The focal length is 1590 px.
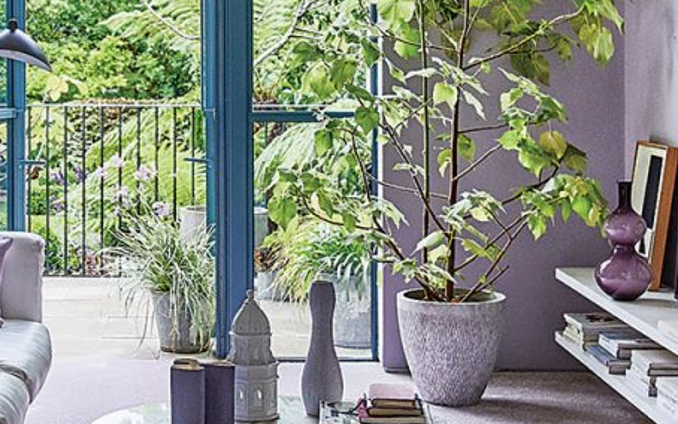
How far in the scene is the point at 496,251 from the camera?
5611 millimetres

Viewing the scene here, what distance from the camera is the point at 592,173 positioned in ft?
20.6

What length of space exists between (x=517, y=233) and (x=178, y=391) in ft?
9.03

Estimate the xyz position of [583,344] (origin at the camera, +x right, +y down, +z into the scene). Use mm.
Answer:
(849, 462, 5606)

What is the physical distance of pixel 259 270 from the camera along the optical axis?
6.45m

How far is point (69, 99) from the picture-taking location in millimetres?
9567

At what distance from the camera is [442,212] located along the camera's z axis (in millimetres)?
5794

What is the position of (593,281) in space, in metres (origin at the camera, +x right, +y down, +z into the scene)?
(0.91, 0.25, 5.76)

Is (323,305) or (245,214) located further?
(245,214)

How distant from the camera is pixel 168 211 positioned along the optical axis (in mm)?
8140

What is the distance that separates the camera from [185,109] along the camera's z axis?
8.12 metres

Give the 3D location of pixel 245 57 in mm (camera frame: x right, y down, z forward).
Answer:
(-372, -614, 6323)

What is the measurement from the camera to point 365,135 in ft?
18.3

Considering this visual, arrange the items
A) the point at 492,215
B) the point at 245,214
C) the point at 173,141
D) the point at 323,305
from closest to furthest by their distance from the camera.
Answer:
the point at 323,305, the point at 492,215, the point at 245,214, the point at 173,141

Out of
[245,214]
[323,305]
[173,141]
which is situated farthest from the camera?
[173,141]

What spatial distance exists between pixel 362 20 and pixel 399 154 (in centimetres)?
68

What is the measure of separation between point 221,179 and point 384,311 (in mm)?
841

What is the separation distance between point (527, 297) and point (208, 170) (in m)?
1.39

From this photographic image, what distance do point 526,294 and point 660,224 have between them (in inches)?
33.1

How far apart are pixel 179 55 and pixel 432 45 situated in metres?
4.03

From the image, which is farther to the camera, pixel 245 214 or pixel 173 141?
pixel 173 141

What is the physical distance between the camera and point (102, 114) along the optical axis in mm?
8190

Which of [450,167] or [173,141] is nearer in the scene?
[450,167]
